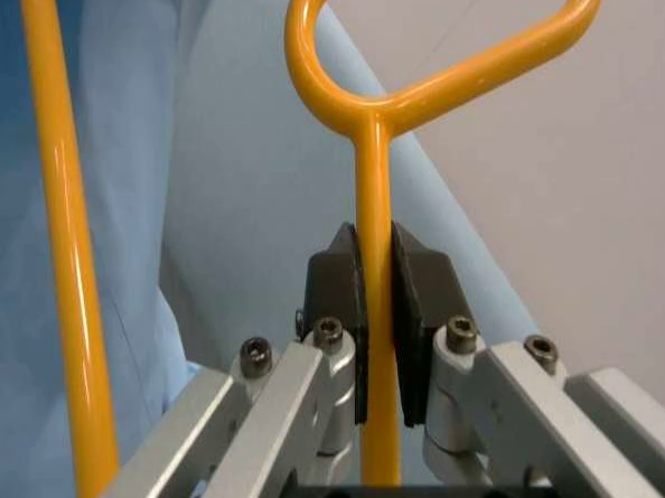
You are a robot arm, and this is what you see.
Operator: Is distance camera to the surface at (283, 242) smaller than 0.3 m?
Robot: No.
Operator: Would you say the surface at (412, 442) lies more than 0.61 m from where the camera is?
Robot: No.
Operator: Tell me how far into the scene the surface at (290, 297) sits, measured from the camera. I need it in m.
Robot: 0.53 m.
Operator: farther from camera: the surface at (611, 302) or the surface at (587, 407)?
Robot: The surface at (611, 302).
